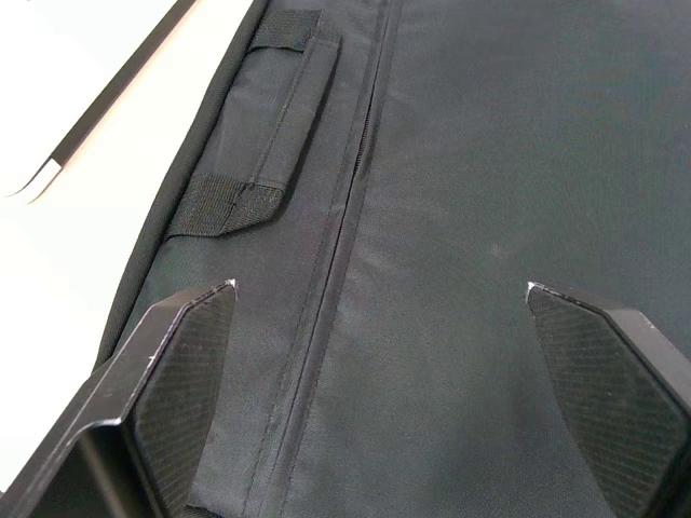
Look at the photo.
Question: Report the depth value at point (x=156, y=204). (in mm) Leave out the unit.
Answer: 230

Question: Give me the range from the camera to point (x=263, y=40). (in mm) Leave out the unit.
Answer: 294

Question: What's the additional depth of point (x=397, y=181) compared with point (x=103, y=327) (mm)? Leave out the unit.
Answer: 33

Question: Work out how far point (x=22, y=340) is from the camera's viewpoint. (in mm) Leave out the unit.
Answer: 196

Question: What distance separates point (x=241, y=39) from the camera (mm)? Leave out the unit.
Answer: 294

